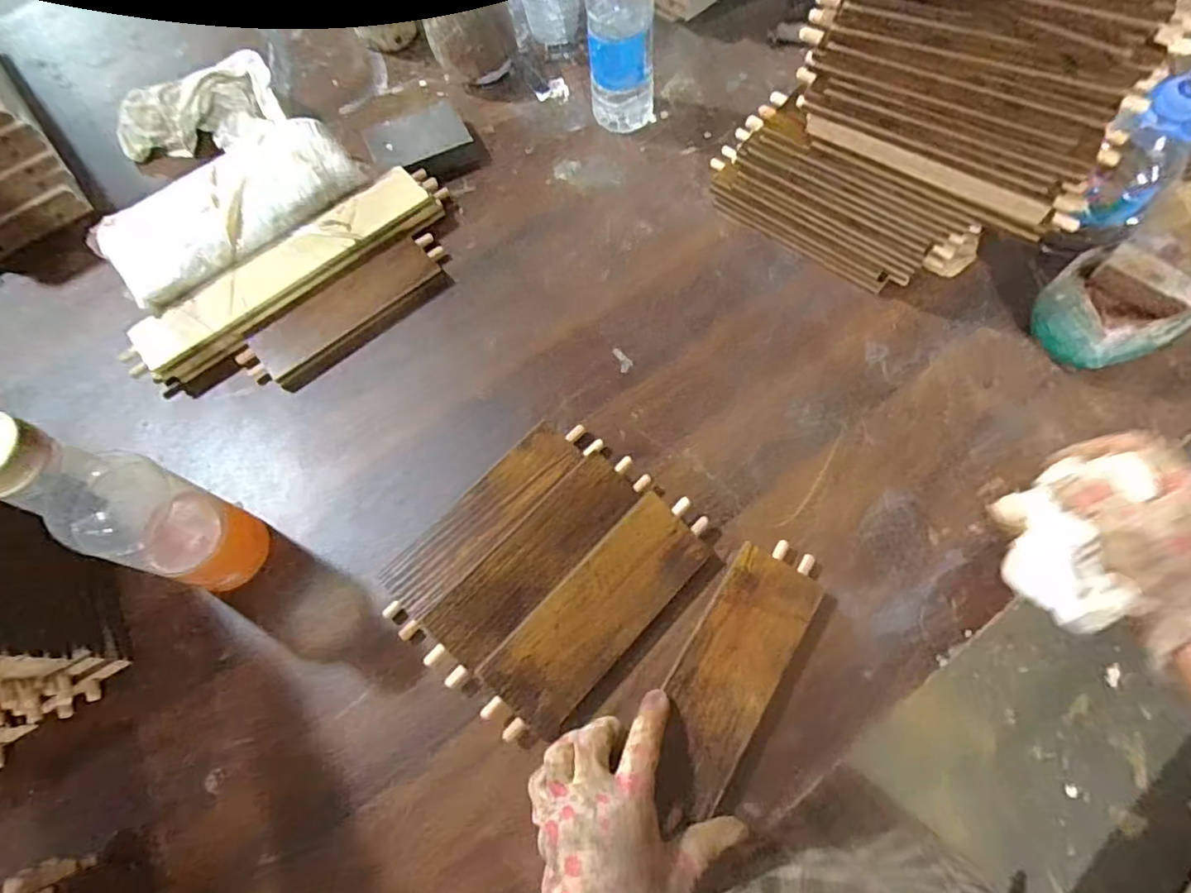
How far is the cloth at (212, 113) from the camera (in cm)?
63.0
